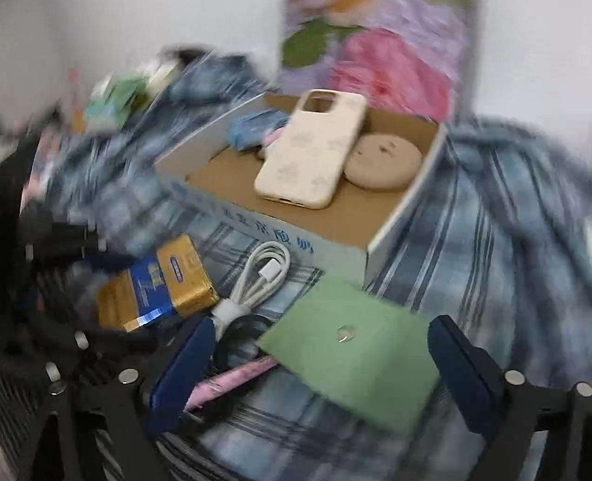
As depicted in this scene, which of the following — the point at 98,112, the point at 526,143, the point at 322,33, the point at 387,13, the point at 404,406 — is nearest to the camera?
the point at 404,406

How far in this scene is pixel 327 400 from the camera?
0.140 meters

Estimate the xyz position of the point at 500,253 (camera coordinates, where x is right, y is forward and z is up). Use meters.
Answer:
(0.143, 0.165, -0.010)

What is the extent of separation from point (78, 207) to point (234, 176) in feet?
0.850

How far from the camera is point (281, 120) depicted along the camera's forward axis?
0.316m

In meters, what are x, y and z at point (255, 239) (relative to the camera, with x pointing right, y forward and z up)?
(-0.033, 0.232, 0.001)

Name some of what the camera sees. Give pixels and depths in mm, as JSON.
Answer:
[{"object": "green pouch", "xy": [357, 346], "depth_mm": 148}]

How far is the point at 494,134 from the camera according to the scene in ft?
0.690

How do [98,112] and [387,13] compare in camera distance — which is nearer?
[387,13]

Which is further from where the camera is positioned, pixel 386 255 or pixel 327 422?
pixel 386 255

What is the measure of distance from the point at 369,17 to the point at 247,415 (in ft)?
1.426

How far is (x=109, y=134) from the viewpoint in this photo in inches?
17.69

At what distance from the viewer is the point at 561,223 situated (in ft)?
0.477

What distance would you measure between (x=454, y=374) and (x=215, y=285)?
17.4 centimetres

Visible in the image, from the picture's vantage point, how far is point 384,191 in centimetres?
24.1

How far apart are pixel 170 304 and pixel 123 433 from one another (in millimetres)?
121

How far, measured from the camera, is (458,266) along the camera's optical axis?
7.05 inches

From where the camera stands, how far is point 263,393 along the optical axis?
149mm
